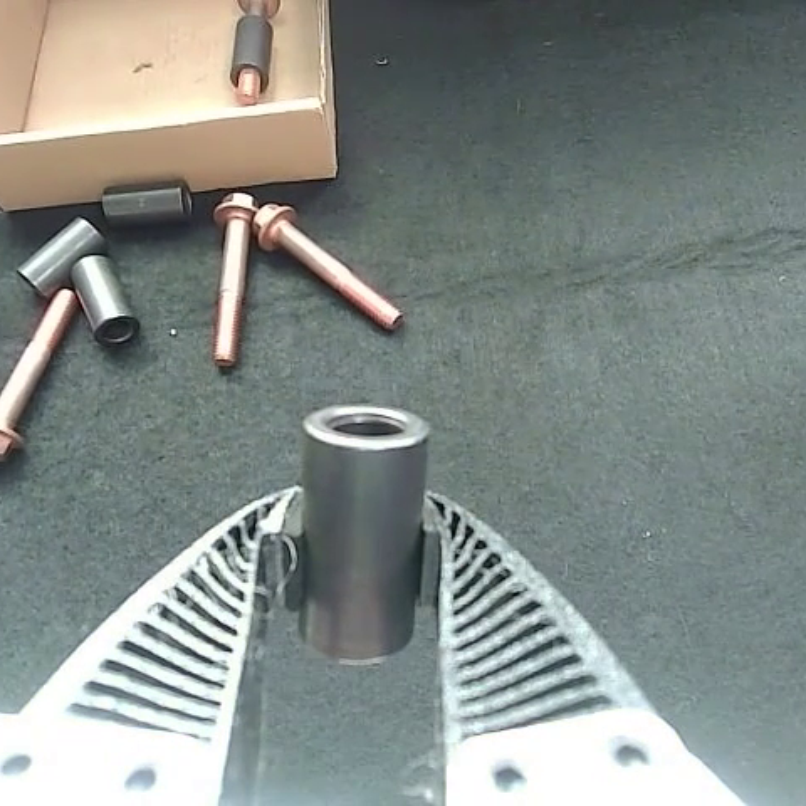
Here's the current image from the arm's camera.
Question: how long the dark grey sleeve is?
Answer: 0.042 meters

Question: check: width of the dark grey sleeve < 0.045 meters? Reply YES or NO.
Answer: YES

